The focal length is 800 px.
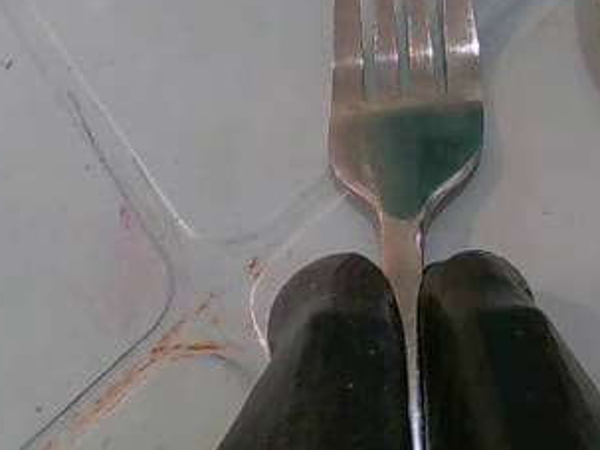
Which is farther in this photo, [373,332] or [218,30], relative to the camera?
[218,30]

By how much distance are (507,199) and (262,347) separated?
39 mm

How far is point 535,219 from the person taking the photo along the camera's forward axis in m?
0.11

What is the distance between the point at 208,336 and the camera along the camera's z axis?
10.6 cm

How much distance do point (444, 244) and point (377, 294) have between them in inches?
0.76

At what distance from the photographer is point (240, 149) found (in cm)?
12.0

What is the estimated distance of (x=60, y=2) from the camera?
0.15 m

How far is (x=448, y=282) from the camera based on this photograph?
0.315 ft

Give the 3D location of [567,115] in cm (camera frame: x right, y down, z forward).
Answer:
(3.8, -1.6, 11.4)

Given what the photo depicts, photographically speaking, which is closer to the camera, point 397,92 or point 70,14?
point 397,92

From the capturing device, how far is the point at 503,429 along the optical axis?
65 mm

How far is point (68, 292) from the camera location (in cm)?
11.4

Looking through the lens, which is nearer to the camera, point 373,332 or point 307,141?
point 373,332

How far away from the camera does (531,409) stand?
67 mm

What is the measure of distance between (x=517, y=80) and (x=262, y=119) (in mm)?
39

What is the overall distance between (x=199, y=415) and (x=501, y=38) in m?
0.07

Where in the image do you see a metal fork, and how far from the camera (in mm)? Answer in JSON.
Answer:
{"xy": [404, 68], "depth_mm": 123}

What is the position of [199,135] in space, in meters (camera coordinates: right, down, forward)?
(-0.016, -0.014, 0.123)
